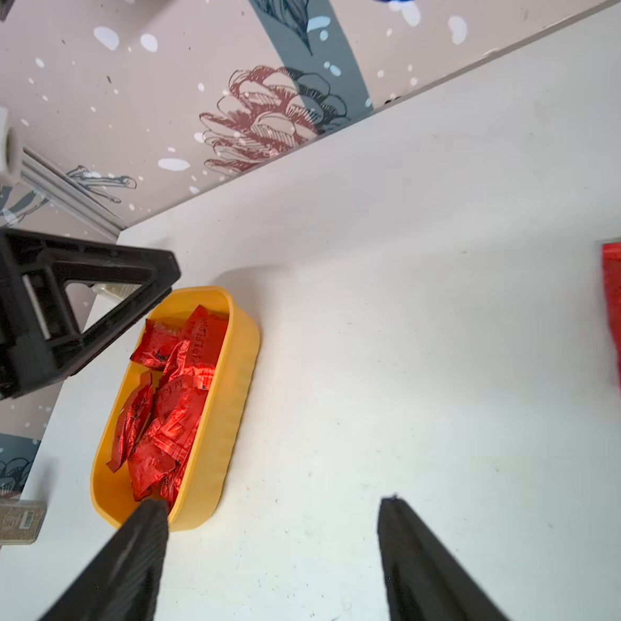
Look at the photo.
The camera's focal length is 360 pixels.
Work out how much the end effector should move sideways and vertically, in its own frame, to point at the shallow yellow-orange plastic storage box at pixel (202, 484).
left by 6.4 centimetres / down by 19.6 centimetres
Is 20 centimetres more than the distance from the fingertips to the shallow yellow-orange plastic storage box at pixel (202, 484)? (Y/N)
N
